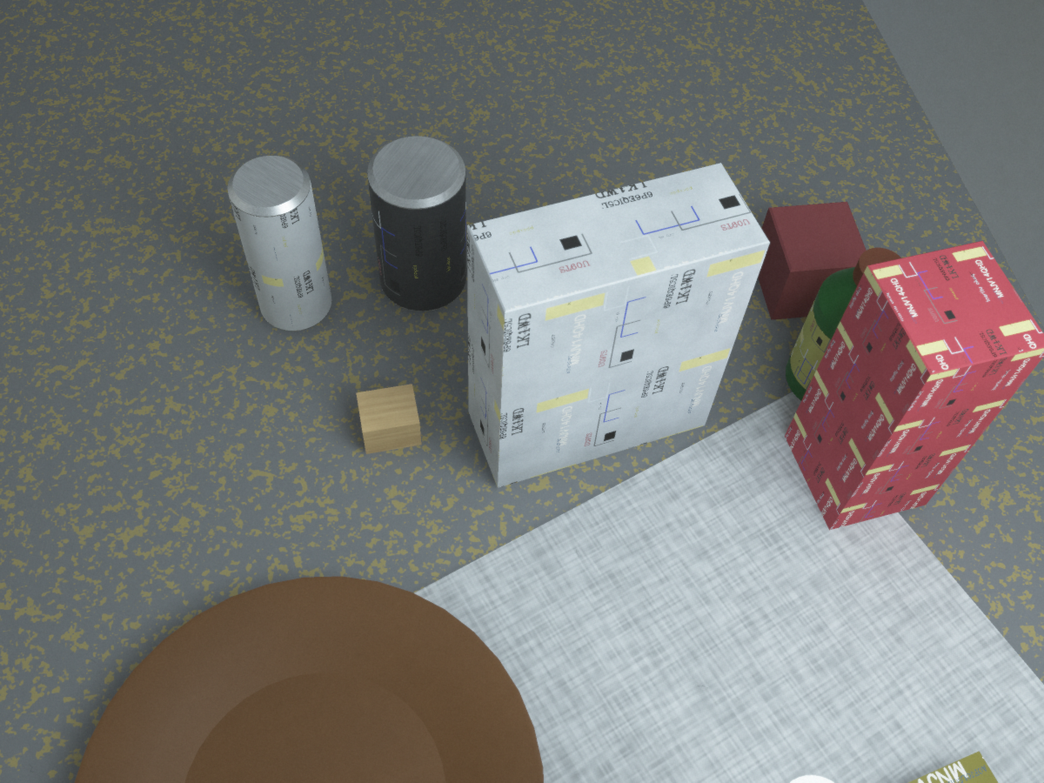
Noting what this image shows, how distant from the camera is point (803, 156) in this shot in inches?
36.04

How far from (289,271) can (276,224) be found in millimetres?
49

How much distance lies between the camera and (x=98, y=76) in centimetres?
93.5

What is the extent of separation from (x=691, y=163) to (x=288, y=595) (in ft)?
1.604

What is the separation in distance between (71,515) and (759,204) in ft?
1.870

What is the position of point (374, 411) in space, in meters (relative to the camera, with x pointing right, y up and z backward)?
(-0.100, -0.013, -0.732)

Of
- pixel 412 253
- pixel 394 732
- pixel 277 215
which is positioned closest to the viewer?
pixel 394 732

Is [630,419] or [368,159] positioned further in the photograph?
[368,159]

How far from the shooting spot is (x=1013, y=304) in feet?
1.938

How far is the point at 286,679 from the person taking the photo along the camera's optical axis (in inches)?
25.78

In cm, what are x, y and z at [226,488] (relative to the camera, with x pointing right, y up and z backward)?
(-19.9, -6.5, -72.9)

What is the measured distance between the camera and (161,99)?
3.026ft

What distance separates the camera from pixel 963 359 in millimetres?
570

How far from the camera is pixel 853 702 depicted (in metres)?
0.665

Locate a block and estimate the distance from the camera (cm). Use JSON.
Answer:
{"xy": [389, 418], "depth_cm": 72.9}

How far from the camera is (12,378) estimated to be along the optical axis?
2.522 feet

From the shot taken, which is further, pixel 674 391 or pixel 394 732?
pixel 674 391

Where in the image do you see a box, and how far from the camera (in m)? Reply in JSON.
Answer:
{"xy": [911, 381], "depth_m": 0.584}

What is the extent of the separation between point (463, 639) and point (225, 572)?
0.164 meters
